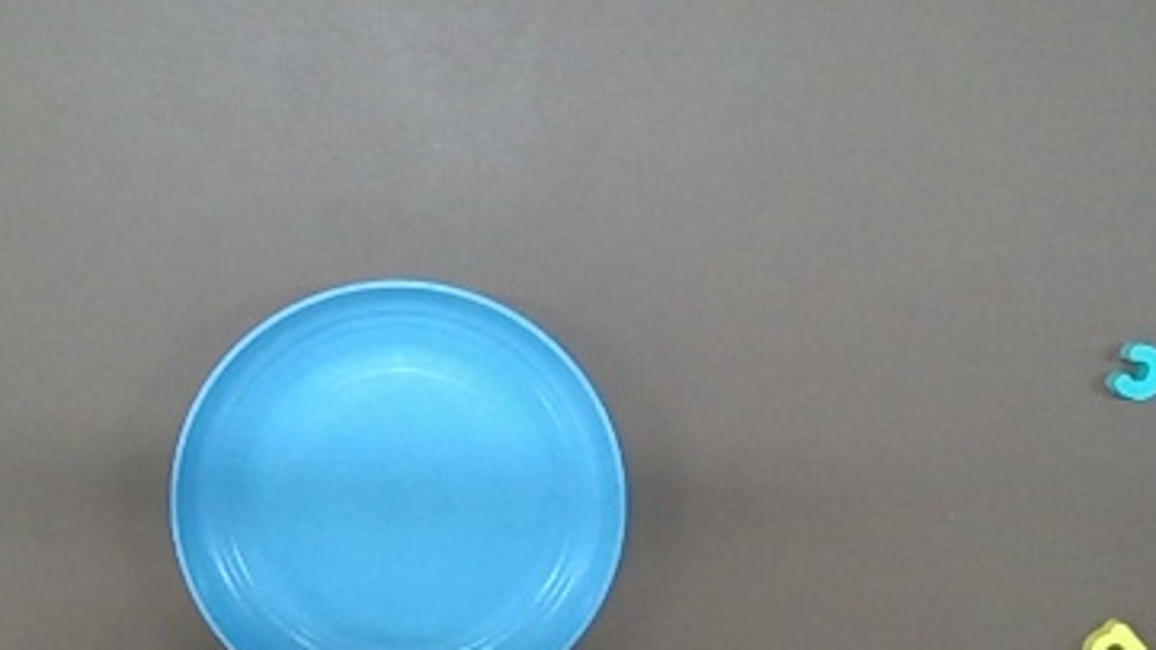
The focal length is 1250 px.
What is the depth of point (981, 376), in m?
0.559
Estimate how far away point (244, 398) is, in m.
0.543
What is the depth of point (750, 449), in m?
0.564
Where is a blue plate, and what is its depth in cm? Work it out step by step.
Pixel: (398, 459)
Edges: (174, 502), (622, 502)
Size in pixels = 622 - 174 = 448 px
Actual size ≈ 19.6 cm
Distance from the camera = focal length · actual size / size in pixels = 1250 · 19.6 / 448 = 54.7 cm
